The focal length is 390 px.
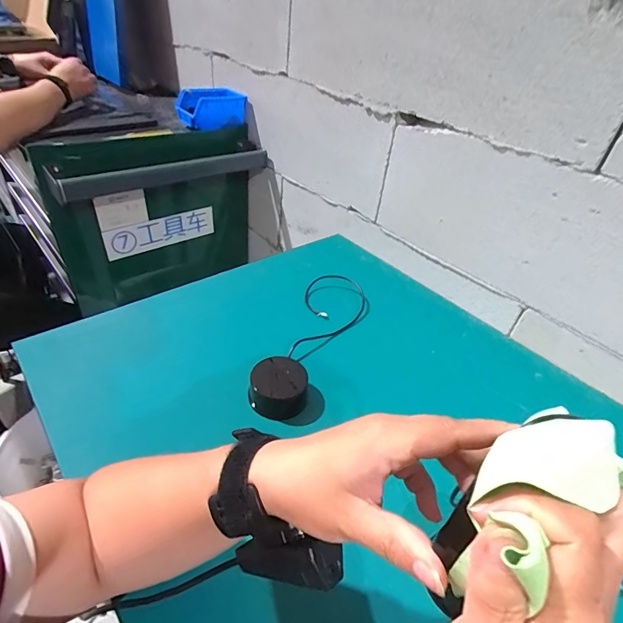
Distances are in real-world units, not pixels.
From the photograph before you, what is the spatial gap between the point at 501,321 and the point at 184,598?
0.551m

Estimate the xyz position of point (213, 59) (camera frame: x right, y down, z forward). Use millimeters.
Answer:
(-220, -569, 886)

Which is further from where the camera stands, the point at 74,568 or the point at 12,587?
the point at 74,568

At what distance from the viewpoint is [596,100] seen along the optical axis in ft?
1.441

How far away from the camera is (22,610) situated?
0.228m

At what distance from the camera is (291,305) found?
66.4 centimetres

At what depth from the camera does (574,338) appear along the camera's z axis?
0.550 m

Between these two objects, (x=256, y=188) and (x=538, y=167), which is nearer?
(x=538, y=167)

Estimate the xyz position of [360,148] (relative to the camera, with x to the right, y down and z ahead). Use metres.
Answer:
(0.087, -0.288, 0.693)

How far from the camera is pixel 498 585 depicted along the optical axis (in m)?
0.141

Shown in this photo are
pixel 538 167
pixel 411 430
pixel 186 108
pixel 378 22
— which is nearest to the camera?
pixel 411 430

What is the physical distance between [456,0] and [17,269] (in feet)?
4.087

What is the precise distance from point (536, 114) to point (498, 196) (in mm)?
109

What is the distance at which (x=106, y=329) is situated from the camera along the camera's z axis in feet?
1.830

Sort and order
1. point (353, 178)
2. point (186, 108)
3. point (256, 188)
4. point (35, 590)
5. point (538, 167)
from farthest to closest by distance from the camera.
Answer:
point (256, 188)
point (186, 108)
point (353, 178)
point (538, 167)
point (35, 590)

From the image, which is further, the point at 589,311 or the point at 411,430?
the point at 589,311

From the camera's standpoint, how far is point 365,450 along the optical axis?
0.661 feet

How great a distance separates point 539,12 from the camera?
1.469ft

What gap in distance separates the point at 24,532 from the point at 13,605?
0.124 ft

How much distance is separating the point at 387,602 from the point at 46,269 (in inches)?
58.95

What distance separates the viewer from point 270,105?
2.743 feet

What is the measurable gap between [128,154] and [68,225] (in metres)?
0.322

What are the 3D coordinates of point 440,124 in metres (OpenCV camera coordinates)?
(0.193, -0.279, 0.585)
